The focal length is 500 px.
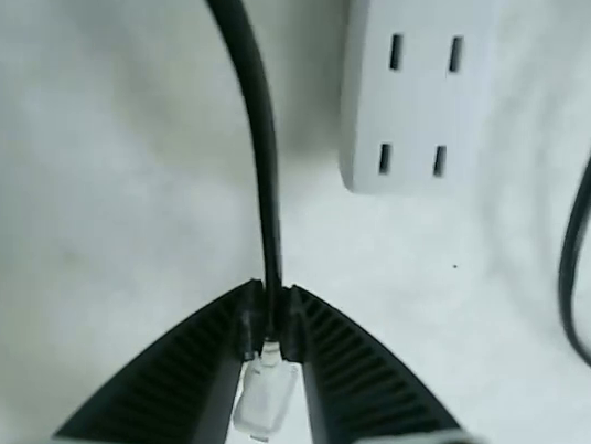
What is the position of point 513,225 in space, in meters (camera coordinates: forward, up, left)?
(0.144, -0.001, -0.061)

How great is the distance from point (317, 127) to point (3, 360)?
13.6 centimetres

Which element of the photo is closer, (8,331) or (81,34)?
(81,34)

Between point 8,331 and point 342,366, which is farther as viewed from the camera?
point 8,331

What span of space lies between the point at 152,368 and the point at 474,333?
0.107m

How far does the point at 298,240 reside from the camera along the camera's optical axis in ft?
0.486

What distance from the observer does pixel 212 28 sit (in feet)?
0.403

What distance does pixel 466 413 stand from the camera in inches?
6.98

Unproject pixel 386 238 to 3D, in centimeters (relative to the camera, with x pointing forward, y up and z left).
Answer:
(14.7, -0.5, -2.7)

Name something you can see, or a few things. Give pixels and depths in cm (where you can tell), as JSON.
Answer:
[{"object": "white two-prong plug", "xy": [264, 397]}, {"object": "white outlet block", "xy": [415, 83], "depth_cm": 10.7}]

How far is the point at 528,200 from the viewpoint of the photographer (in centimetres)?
14.0

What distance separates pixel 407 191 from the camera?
117 mm

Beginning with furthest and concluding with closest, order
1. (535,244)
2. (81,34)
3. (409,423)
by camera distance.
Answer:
(535,244) > (81,34) > (409,423)

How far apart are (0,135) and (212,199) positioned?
60 millimetres

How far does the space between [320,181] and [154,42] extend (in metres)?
0.056

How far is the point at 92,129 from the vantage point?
5.29 inches

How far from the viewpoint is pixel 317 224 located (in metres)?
0.146

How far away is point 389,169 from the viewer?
4.53 inches
